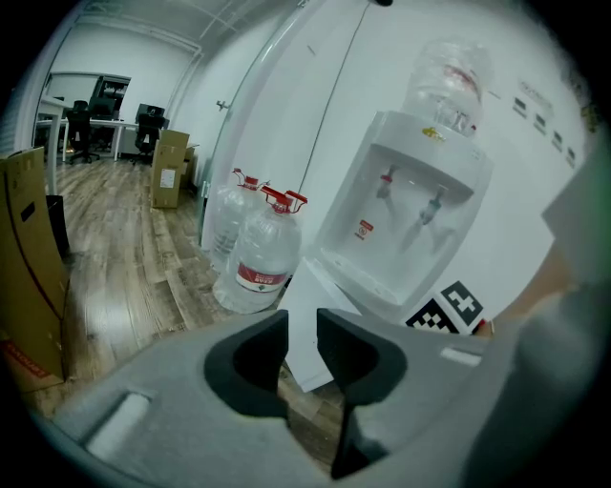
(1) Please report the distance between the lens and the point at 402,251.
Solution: Approximately 29.7 cm.
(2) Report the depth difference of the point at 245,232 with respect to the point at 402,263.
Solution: Approximately 17.9 cm.
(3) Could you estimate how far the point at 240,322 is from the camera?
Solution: Approximately 7.9 cm.
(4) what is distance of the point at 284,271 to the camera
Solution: Approximately 55.2 cm.
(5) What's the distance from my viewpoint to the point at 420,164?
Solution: Approximately 23.2 cm.
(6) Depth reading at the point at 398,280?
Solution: Approximately 30.4 cm.
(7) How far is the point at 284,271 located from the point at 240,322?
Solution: Approximately 48.0 cm.
